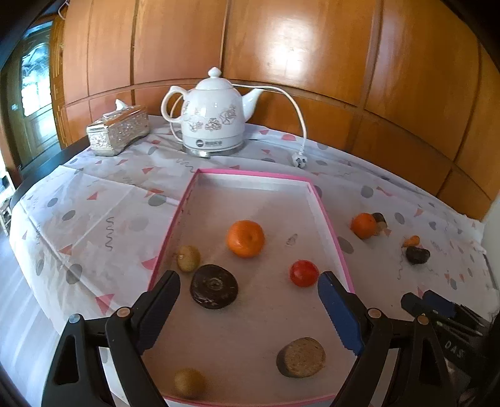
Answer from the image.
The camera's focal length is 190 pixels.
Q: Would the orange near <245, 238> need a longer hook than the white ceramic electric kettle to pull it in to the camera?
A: No
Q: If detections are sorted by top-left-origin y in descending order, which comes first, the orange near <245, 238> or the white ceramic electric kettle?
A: The orange
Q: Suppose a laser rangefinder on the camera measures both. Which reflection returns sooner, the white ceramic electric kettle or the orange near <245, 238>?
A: The orange
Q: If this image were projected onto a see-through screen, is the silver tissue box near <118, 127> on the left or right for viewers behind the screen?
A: Right
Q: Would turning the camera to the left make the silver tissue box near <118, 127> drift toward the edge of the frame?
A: No
